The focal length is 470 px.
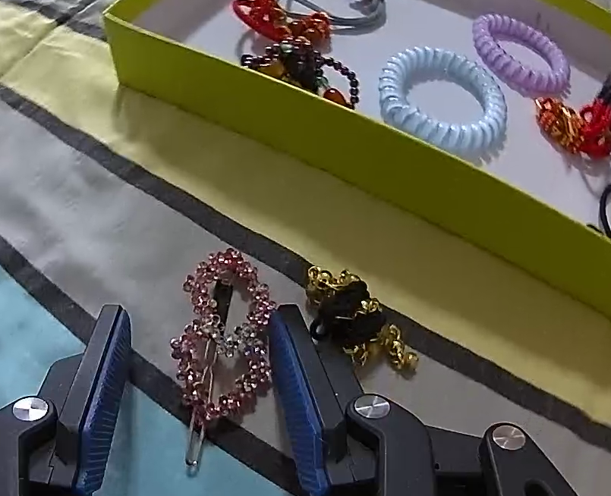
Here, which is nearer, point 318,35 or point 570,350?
point 570,350

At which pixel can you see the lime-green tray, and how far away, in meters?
[352, 142], 0.136 meters

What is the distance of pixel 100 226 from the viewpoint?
0.14 meters

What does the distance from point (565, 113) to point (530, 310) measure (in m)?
0.09

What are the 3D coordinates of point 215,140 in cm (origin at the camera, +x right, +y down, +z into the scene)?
(-3.1, -3.8, 16.0)

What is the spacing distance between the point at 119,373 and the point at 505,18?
0.23m

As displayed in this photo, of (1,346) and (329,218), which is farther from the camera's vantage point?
(329,218)

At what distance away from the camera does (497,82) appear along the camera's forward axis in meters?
0.19

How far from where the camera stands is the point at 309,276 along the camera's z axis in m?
0.13

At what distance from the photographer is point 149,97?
0.17 m

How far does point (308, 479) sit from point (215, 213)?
9.1cm

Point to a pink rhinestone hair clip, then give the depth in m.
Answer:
(227, 343), 0.124 m

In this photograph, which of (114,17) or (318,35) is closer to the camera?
(114,17)

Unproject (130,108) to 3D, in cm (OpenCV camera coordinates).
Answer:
(-6.7, -5.4, 16.5)

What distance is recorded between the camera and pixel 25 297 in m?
0.12

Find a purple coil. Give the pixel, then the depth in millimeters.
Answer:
(523, 54), 200 millimeters

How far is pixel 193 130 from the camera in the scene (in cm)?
16.2

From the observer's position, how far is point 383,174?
0.463 feet

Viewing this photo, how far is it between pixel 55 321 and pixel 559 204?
176mm

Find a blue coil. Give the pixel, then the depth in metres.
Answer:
[443,108], 0.174 metres

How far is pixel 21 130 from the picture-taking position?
0.16 meters
